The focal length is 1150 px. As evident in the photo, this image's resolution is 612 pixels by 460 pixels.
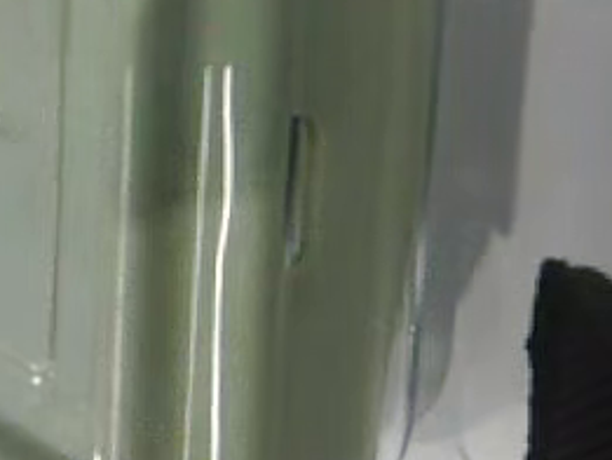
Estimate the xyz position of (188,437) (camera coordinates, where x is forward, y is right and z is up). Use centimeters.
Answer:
(14.9, -1.5, -2.6)

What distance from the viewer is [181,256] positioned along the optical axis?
14.3 centimetres

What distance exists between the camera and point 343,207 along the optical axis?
0.142 meters

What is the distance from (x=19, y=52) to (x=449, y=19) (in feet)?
0.226

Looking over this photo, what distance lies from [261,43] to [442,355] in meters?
0.081

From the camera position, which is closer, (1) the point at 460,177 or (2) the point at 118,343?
(2) the point at 118,343

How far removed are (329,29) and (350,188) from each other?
0.020 metres

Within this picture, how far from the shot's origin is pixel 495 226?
184 mm

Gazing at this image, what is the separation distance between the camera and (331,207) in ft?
0.463

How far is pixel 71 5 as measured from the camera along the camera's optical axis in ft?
0.492

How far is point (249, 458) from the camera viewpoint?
0.145 meters

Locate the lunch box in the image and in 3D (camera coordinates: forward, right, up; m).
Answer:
[132, 118], at (0.143, -0.022, 0.014)

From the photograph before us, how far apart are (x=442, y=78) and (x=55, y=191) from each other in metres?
0.067

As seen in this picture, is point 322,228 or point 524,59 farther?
point 524,59

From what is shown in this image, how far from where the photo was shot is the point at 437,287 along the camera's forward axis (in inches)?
7.65

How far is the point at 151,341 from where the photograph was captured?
148 mm

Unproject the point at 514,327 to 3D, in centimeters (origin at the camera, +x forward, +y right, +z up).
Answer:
(18.4, 3.2, -1.5)
